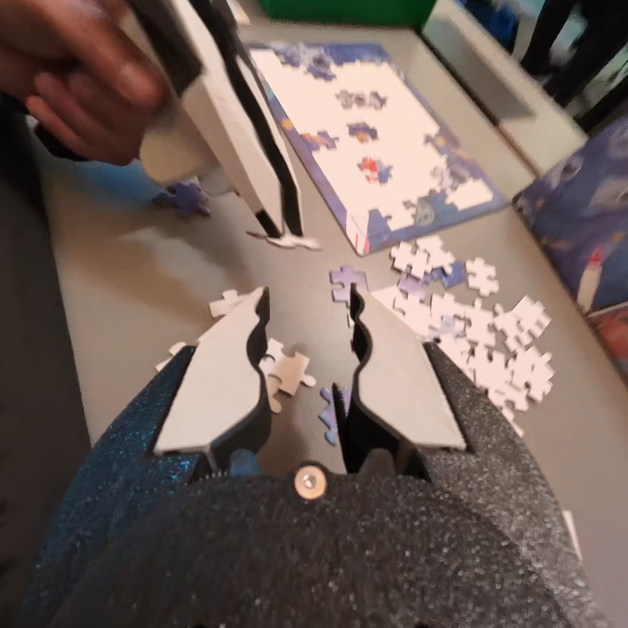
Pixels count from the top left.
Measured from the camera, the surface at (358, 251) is 9.0in away.
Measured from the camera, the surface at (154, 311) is 6.8in away.
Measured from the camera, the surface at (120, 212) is 7.7in away.
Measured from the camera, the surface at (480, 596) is 1.5in away.
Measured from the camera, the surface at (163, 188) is 8.3in away.
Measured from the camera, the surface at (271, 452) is 6.2in away.
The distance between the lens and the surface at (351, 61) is 13.5in.
